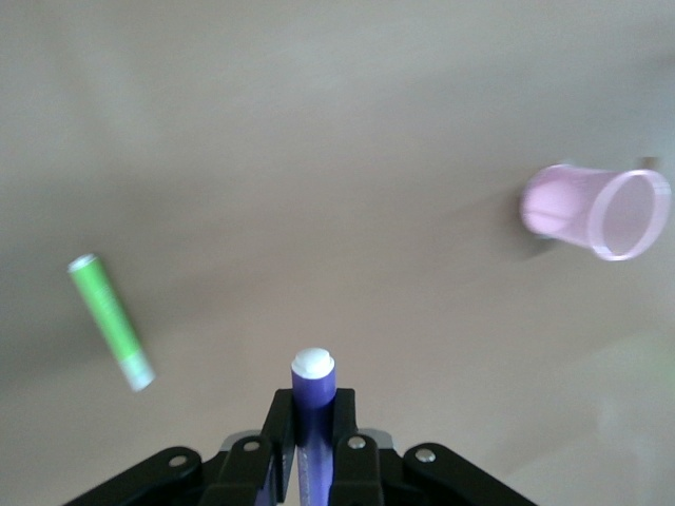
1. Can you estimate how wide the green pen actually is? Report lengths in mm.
27 millimetres
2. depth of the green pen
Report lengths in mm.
361 millimetres
